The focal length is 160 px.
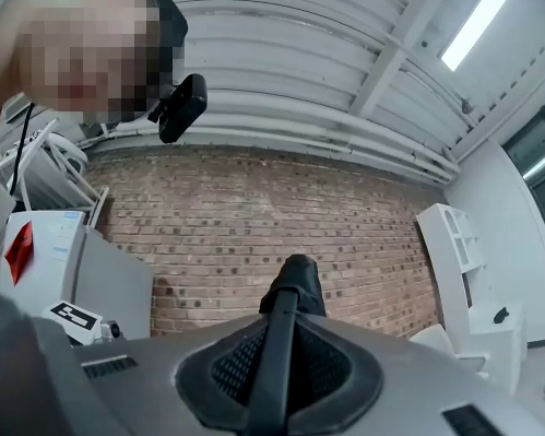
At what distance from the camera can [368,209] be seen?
129.7 centimetres

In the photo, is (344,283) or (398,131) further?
(398,131)

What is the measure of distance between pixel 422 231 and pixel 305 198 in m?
1.214

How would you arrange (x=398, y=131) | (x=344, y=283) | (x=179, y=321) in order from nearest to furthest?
(x=179, y=321)
(x=344, y=283)
(x=398, y=131)

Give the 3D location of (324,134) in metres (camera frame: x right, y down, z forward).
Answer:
(0.428, -0.702, 1.263)

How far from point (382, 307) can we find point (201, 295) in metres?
1.183

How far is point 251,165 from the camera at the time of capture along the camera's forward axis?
50.66 inches

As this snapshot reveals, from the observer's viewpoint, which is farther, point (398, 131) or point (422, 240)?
point (398, 131)

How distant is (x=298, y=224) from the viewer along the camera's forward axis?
1104mm

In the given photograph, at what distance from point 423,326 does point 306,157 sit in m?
1.797

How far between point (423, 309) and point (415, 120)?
2024 mm

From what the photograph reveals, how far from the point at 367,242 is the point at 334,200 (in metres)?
0.419

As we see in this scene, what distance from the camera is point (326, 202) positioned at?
1.238 m

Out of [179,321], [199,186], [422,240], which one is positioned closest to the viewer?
[179,321]

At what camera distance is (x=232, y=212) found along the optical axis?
3.486ft

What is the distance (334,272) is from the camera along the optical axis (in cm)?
98.0

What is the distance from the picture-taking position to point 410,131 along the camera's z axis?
150.3cm

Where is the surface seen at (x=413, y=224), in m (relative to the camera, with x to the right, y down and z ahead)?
(1.430, 0.044, 1.335)

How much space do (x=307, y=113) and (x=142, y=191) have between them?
1320 mm

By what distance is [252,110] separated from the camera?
1204mm

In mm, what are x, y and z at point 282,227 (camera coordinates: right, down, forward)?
(64, 64, 1070)

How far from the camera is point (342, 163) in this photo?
1528 mm

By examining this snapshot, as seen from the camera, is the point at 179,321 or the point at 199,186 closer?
the point at 179,321
